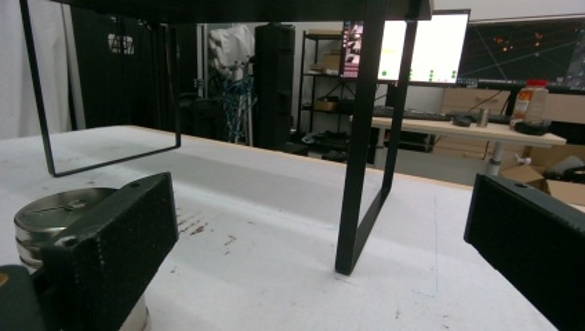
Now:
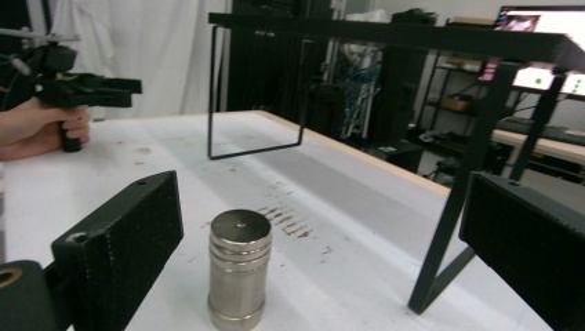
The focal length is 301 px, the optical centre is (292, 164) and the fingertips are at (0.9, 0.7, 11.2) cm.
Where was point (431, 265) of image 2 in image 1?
[349, 225]
